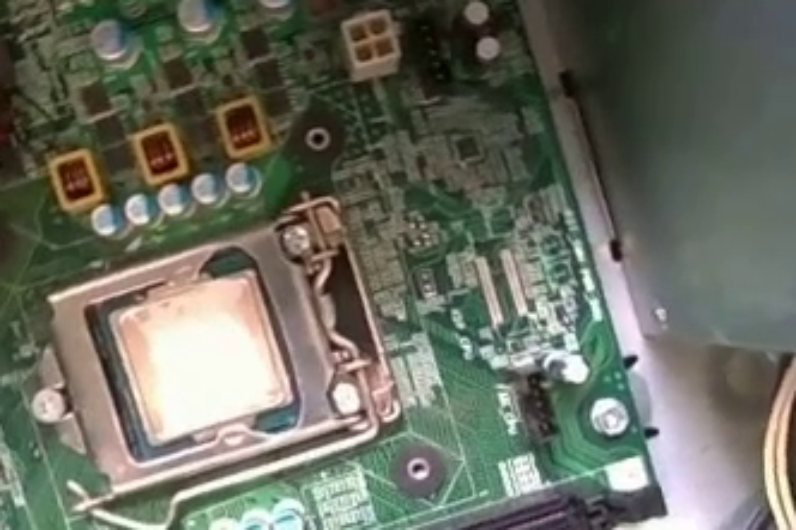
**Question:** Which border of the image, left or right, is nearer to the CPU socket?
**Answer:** left

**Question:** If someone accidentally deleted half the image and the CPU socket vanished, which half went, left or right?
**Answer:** left

